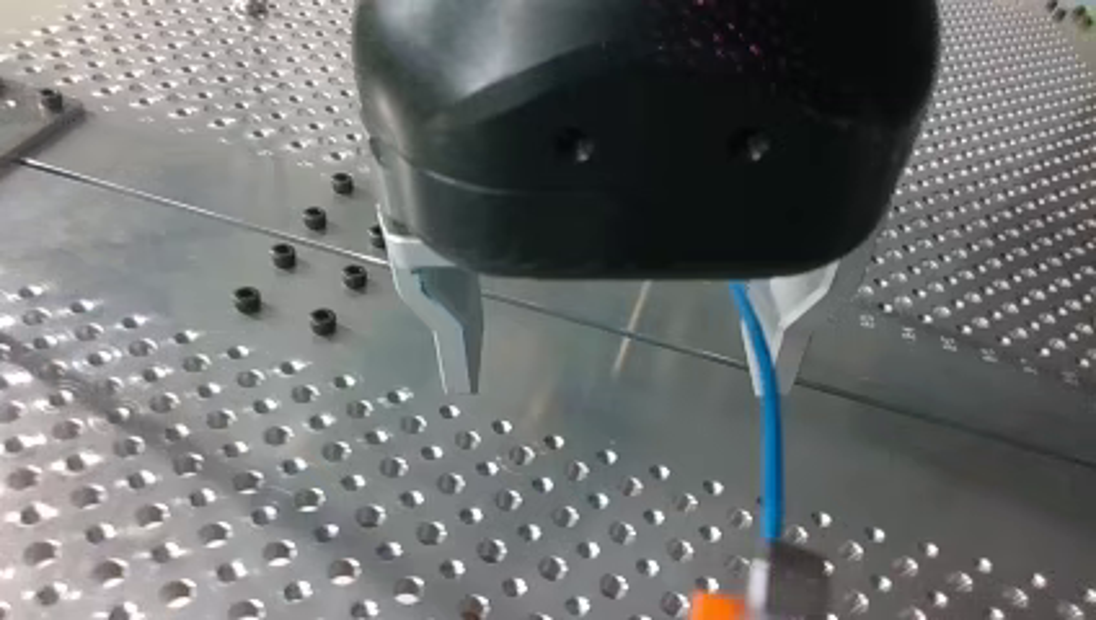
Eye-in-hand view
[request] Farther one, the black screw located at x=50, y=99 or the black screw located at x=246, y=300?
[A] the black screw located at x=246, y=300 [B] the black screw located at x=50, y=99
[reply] [B] the black screw located at x=50, y=99
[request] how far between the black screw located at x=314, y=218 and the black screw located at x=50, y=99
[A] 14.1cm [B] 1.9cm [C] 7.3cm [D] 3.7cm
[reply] [A] 14.1cm
